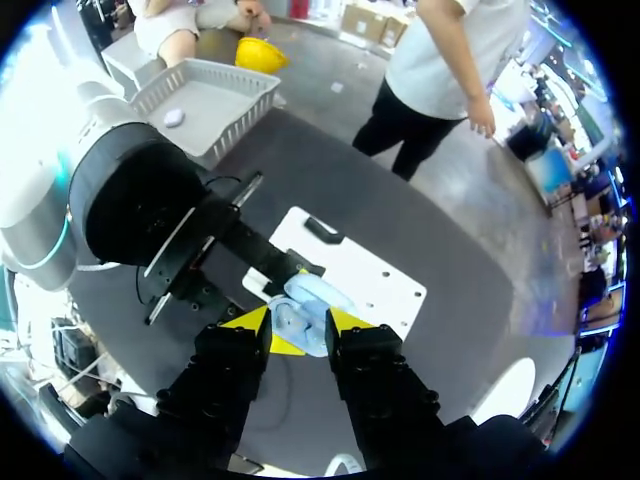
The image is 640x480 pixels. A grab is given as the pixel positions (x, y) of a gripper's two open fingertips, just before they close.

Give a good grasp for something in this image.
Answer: [[162, 124], [188, 116]]

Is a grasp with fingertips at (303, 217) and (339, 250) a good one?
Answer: Yes

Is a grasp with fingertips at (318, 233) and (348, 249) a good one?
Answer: No

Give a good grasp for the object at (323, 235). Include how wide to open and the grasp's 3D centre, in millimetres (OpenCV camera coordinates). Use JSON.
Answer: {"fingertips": [[315, 244], [327, 224]], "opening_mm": 39, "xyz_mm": [23, 2, 344]}

